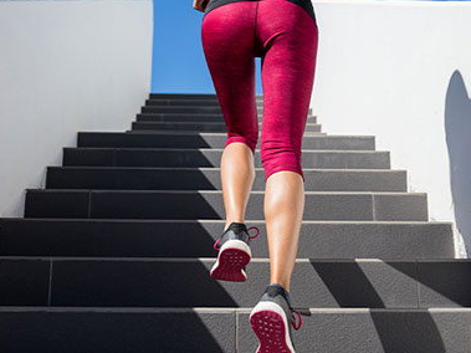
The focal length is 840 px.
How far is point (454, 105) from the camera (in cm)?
349.4
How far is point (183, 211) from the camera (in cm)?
377.6
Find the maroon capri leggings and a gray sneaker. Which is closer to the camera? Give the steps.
Maroon capri leggings: pixel (278, 75), depth: about 259.6 cm
Gray sneaker: pixel (275, 328), depth: about 229.0 cm
Compare the depths: 229.0 < 259.6
Closer to the camera: gray sneaker
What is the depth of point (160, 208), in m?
3.773
